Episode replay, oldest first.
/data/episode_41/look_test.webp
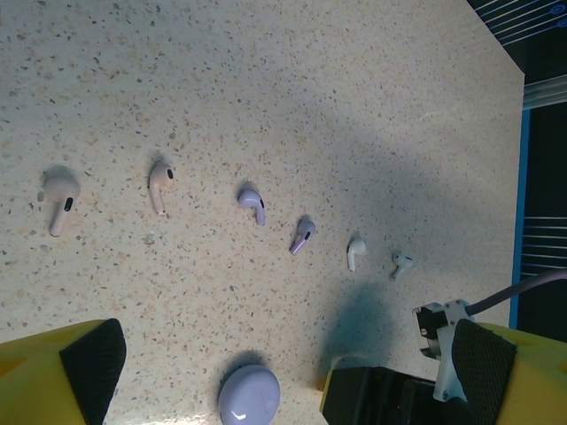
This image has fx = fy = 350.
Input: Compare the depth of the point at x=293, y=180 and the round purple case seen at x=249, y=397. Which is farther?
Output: the point at x=293, y=180
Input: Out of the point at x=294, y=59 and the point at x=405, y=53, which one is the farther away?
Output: the point at x=405, y=53
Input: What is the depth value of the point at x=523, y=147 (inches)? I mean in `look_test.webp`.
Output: 27.0 inches
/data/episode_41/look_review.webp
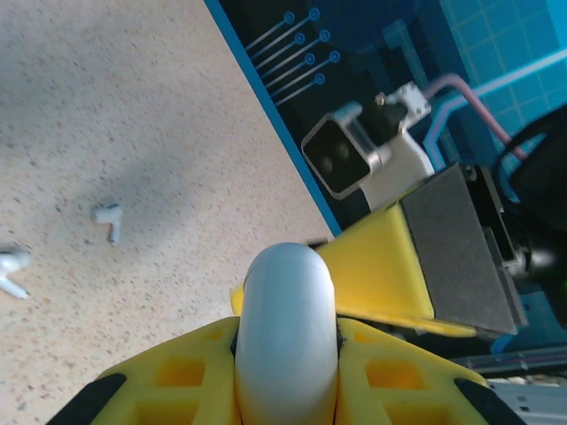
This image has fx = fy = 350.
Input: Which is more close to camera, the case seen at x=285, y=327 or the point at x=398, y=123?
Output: the case seen at x=285, y=327
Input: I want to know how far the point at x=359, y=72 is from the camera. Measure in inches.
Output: 22.3 inches
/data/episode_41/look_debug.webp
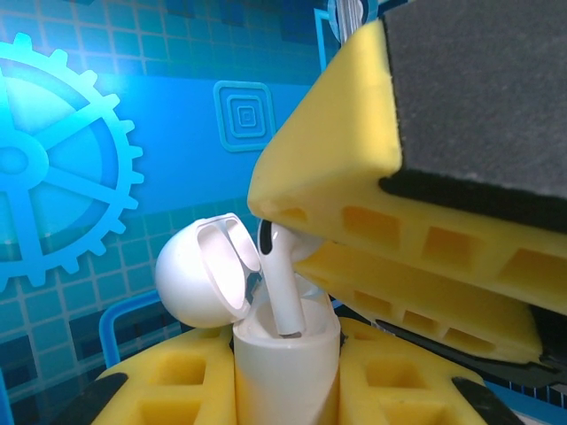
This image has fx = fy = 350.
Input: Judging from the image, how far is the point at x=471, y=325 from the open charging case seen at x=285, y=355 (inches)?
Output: 1.5 inches
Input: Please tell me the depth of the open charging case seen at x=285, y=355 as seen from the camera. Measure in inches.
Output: 2.3 inches
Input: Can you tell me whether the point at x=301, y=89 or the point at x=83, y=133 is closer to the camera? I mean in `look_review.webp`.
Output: the point at x=83, y=133
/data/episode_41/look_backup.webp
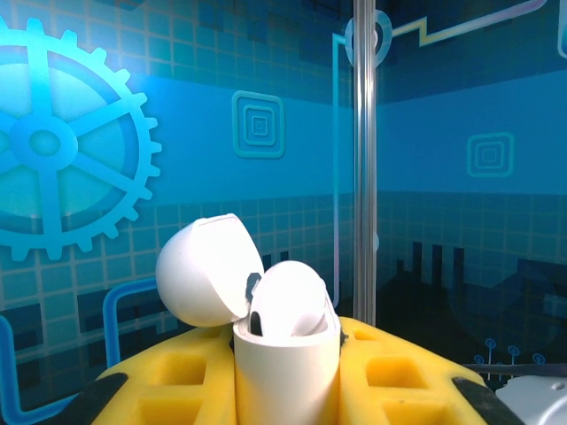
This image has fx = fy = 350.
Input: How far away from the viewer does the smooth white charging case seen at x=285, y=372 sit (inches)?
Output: 2.3 inches
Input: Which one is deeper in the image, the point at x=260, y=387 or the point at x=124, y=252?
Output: the point at x=124, y=252
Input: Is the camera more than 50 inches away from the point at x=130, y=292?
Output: no
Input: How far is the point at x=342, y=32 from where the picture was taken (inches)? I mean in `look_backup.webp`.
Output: 29.5 inches
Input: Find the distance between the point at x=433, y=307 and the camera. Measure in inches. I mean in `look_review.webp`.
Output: 3.9 inches
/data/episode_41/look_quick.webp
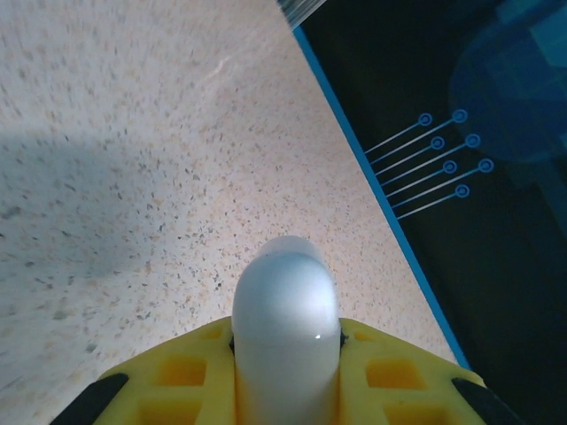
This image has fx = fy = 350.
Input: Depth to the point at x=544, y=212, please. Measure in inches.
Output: 16.5 inches
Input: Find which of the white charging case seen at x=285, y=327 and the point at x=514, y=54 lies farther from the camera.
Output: the point at x=514, y=54
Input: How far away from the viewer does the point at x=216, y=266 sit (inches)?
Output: 7.9 inches
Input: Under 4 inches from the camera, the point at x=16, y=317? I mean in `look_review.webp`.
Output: no
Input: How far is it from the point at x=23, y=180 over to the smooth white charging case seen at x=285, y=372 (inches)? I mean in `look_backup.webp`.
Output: 18.7 inches
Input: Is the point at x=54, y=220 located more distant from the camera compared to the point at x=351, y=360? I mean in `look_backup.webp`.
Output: yes
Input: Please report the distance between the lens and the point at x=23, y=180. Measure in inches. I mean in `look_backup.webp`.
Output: 16.1 inches
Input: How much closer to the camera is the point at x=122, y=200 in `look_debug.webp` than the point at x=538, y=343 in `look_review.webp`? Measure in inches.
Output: 7.9 inches
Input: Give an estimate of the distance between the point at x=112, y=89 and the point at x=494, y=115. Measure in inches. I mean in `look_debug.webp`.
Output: 19.8 inches
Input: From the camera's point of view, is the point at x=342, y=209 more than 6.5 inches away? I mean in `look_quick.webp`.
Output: yes
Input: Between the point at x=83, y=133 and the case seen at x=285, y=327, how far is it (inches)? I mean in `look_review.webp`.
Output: 11.7 inches
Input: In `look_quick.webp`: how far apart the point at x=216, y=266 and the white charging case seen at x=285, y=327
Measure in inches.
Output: 5.8 inches
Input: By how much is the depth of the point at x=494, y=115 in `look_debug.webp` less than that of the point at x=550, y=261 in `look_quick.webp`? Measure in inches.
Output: 15.2 inches
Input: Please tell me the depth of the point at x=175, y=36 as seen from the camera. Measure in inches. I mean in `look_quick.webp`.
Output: 10.4 inches
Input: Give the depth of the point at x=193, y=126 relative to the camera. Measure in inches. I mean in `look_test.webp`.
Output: 9.5 inches
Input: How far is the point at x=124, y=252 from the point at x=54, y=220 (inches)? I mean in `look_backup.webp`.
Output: 3.8 inches
